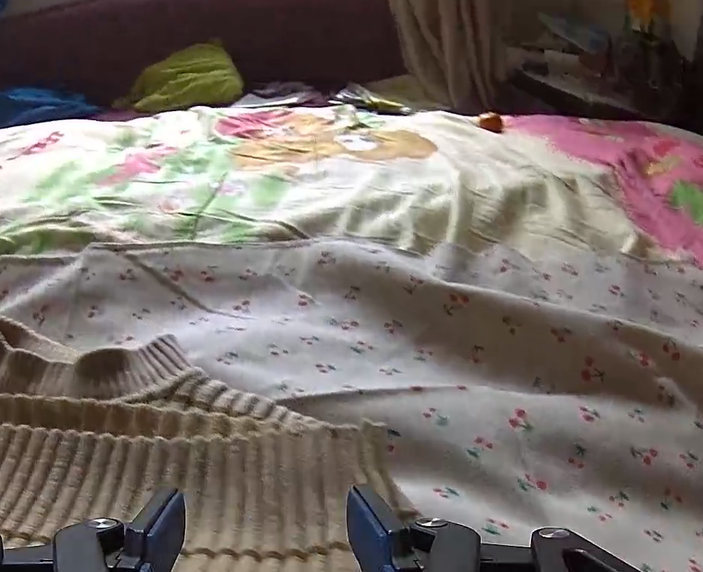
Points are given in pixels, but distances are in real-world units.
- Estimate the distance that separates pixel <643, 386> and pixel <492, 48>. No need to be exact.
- Around 159 centimeters.
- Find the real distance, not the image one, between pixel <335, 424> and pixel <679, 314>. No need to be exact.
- Around 32 centimeters.
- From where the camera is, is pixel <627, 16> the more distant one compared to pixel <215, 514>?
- Yes.
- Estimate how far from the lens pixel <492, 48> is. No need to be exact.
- Around 164 centimeters.
